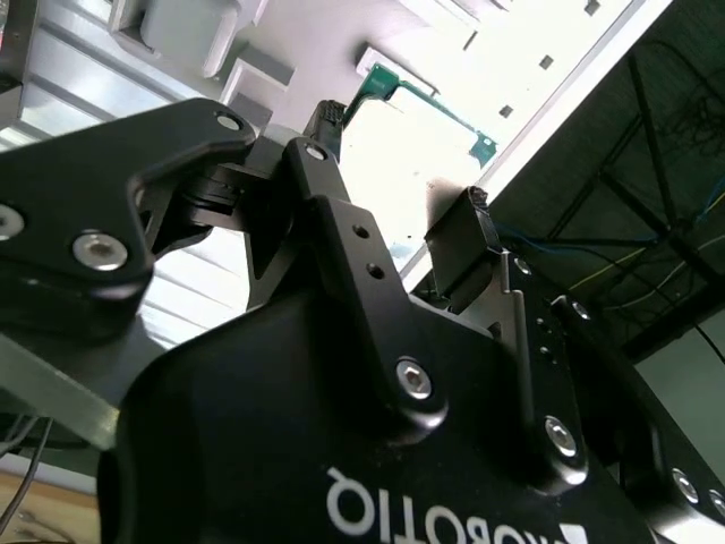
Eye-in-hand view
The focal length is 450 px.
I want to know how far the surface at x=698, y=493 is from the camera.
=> Roughly 8.9cm.
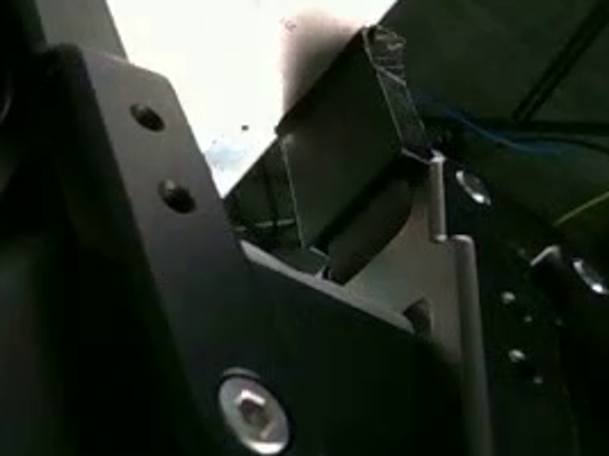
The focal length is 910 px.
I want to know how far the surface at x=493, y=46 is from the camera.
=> Roughly 131.4cm.
